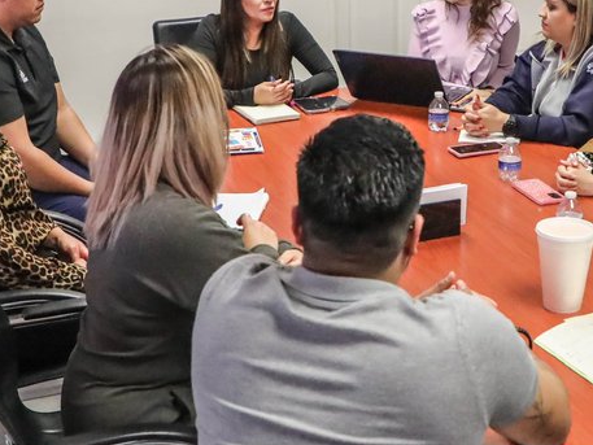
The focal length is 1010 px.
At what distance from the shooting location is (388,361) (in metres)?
1.25

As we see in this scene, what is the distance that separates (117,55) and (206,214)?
3242 millimetres

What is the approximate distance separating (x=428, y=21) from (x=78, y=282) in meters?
2.09

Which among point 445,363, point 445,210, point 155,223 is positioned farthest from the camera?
point 445,210

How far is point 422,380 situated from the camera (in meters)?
1.25

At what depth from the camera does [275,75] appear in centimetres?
392

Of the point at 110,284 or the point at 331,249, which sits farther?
the point at 110,284

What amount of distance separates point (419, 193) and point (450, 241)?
0.96m

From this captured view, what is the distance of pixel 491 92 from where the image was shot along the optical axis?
3.50 meters

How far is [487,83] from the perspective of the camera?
4071 millimetres

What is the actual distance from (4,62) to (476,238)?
1.62 m

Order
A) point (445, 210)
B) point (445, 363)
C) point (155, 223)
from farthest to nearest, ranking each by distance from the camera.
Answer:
point (445, 210), point (155, 223), point (445, 363)

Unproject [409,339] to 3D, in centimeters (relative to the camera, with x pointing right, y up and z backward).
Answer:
(14, -14, -126)

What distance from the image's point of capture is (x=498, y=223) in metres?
2.39

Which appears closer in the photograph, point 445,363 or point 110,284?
point 445,363

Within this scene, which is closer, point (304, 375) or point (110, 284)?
point (304, 375)

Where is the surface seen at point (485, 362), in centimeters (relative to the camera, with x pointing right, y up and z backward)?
(24, -18, -130)

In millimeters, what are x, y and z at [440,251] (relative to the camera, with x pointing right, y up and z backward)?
(321, -63, -2243)

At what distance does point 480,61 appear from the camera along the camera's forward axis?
4011mm

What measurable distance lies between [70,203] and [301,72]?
91.0 inches

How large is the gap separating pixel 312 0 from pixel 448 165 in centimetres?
251

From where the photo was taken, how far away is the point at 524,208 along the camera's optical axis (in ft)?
8.15

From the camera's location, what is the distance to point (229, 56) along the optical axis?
3854 mm
